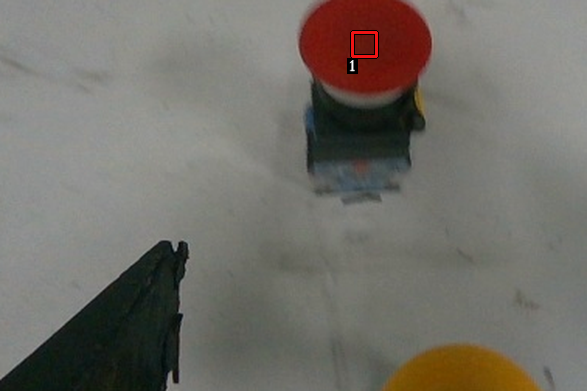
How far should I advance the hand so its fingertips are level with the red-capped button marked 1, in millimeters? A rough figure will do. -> 84mm.
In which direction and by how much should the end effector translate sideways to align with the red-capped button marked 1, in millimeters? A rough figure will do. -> Left by 7mm.
